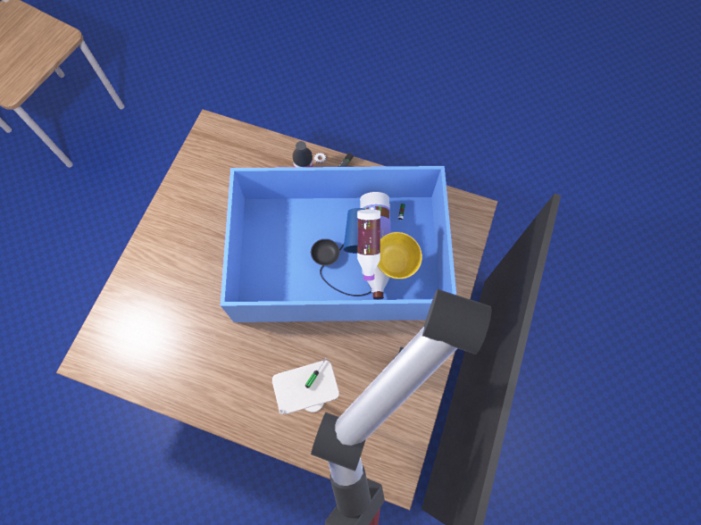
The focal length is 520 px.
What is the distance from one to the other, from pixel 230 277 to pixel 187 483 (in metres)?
1.00

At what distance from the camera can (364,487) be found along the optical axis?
2.783 feet

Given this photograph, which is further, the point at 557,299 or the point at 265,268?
the point at 557,299

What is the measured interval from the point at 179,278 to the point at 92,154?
130.5 cm

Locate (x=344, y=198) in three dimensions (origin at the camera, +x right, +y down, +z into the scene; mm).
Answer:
(-19, -198, 1604)

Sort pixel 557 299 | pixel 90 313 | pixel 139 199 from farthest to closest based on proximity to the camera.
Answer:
pixel 139 199 → pixel 557 299 → pixel 90 313

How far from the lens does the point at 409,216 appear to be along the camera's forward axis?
5.200 feet

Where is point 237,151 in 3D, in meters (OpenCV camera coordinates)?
(-0.362, -0.358, 1.664)

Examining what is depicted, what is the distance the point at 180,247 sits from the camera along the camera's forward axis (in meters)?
1.54

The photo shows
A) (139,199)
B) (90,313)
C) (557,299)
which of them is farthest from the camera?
(139,199)

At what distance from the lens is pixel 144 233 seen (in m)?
1.56

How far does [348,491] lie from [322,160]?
42.22 inches

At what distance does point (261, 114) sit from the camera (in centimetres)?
253.1

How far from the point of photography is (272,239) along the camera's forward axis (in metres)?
1.55

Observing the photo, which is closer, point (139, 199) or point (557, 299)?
point (557, 299)

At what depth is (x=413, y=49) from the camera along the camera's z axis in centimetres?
268.5

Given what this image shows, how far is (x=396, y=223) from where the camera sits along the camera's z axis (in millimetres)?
1576

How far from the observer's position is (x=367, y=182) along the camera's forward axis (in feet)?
4.98

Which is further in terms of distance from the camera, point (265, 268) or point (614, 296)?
point (614, 296)

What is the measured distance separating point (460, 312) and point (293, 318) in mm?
825

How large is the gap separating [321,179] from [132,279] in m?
0.62

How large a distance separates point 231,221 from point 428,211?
23.39 inches

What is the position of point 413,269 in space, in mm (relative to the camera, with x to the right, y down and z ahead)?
(171, 18, 1417)
